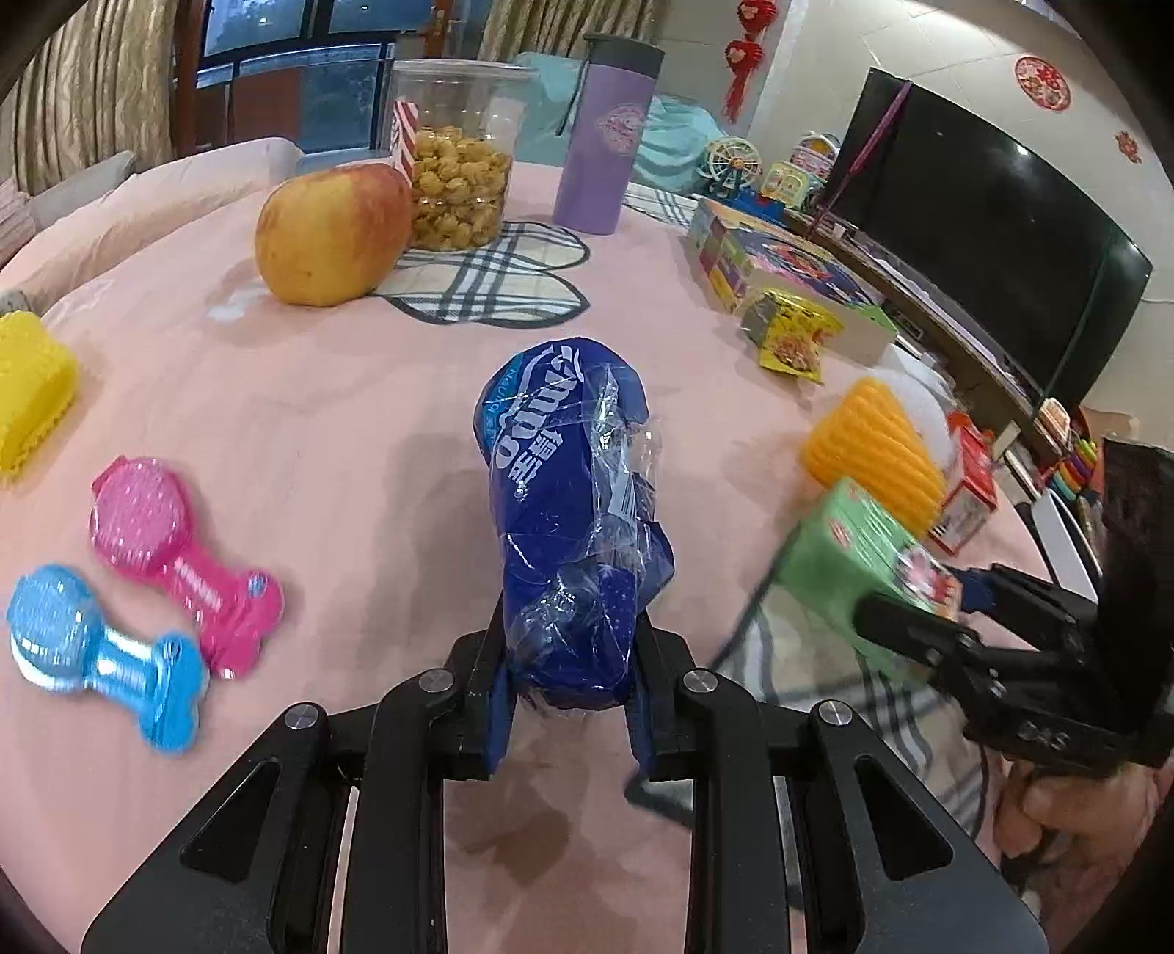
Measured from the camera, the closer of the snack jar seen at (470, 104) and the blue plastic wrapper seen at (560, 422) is the blue plastic wrapper.
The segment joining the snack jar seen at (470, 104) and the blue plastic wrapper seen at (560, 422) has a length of 27.9 cm.
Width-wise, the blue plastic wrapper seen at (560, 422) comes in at 3.6 cm.
